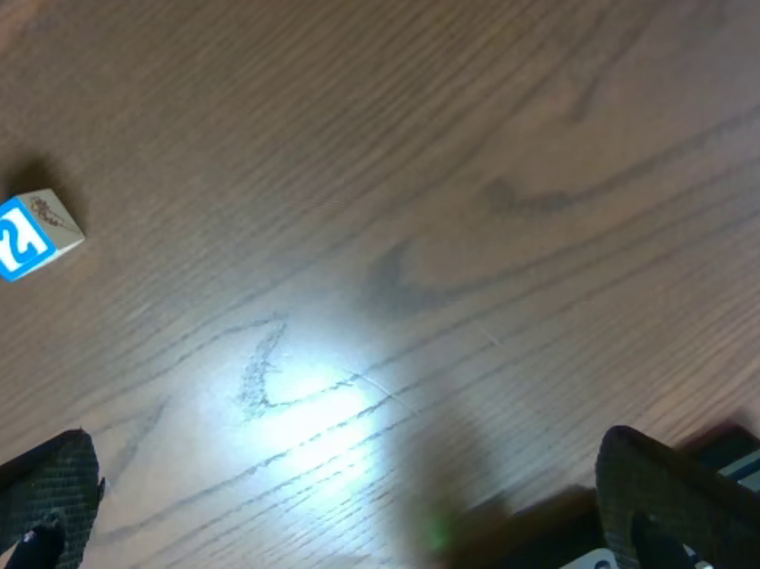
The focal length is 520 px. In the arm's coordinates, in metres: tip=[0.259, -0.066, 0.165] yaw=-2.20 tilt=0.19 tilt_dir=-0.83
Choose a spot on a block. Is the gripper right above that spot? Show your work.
Block: at (27, 233)
Going straight down, the gripper lands at: (328, 264)
Offset right in the image ≈ -0.135 m
Offset up in the image ≈ 0.021 m
Image right, in the arm's axes = (cos(yaw), sin(yaw)) = (cos(-2.20), sin(-2.20)) = (-0.589, -0.808)
Image up, in the arm's axes = (-sin(yaw), cos(yaw)) = (0.808, -0.589)
Move = offset right × image right + offset up × image up = -0.135 × (-0.589, -0.808) + 0.021 × (0.808, -0.589) = (0.096, 0.097) m
Goal = tip + move = (0.259, -0.066) + (0.096, 0.097) = (0.355, 0.031) m
Length of the move = √(0.096² + 0.097²) = 0.136 m
Lined up (within 0.02 m)? 0.136 ≥ 0.02, so no
